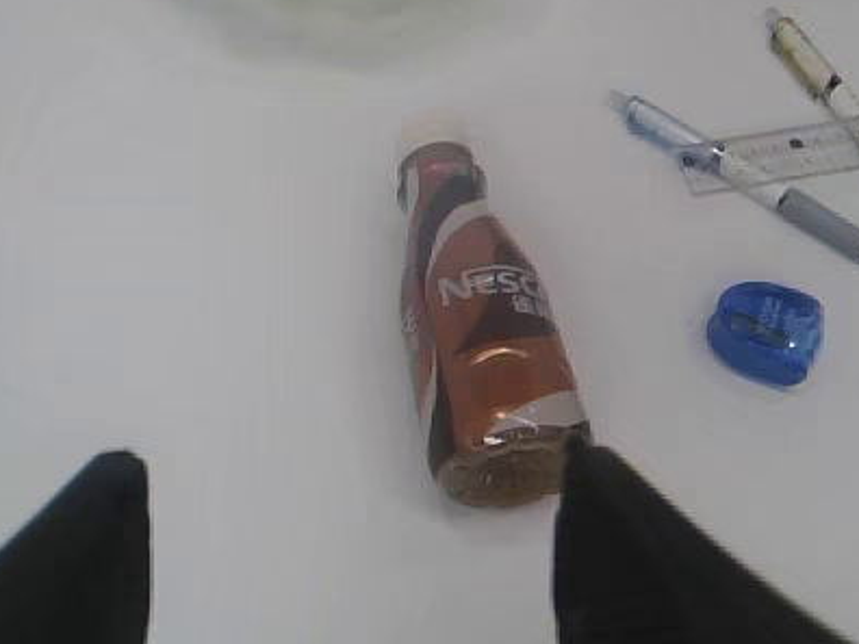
The side of the gripper that the brown coffee bottle is on is the right.
The fingertips would come level with the brown coffee bottle after a forward move of 8.8 in.
